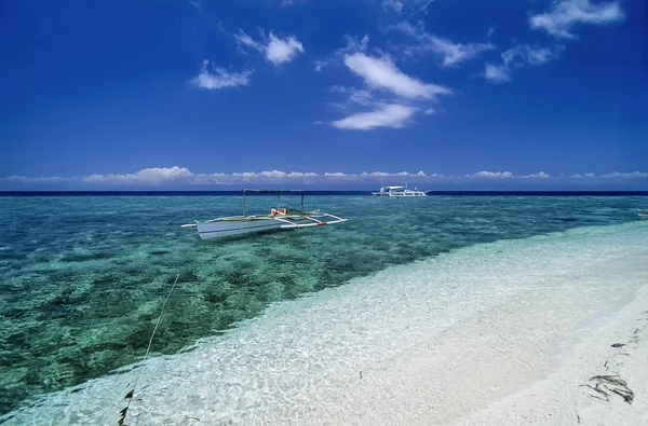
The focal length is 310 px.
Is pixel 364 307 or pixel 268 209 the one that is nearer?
pixel 364 307

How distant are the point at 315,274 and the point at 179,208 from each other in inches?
1900

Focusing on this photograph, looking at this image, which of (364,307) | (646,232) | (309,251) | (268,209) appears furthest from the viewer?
(268,209)

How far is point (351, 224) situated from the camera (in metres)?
30.5

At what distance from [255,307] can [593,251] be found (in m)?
16.7

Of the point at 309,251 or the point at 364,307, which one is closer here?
the point at 364,307

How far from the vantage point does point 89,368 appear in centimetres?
595

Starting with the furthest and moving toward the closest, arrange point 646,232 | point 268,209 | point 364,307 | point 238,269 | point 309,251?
1. point 268,209
2. point 646,232
3. point 309,251
4. point 238,269
5. point 364,307

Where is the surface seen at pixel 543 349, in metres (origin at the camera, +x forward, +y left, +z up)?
(5.92, -4.14, -2.58)

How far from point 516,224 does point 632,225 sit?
887 centimetres

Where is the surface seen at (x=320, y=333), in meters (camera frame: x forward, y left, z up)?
(7.17, 0.09, -2.76)

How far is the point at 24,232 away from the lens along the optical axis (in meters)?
24.2

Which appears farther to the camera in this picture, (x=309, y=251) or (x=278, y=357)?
(x=309, y=251)

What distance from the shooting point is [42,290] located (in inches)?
418

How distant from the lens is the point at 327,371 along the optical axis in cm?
561

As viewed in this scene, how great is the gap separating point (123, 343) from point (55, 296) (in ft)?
17.4

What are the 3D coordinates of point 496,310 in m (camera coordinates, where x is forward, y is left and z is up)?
(8.12, -4.45, -2.51)

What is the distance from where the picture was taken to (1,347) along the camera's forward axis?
6789 millimetres

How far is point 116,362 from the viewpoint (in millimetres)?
6145

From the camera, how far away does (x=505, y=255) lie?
605 inches

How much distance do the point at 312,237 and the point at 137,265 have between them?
1118 centimetres

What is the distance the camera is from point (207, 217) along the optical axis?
122 ft

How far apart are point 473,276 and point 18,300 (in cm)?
1501
